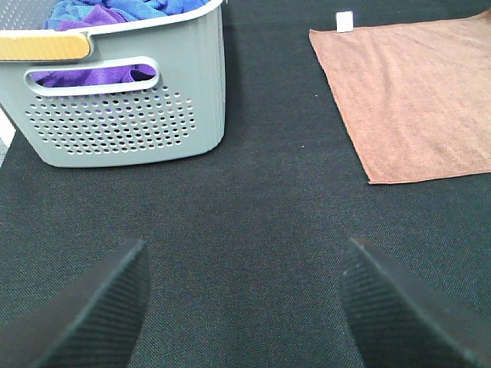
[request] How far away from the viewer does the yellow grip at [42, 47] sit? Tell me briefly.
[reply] It's 32.3 cm away.
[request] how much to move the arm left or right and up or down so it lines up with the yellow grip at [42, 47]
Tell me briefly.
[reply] It needs 16.7 cm to the left and 5.2 cm up.
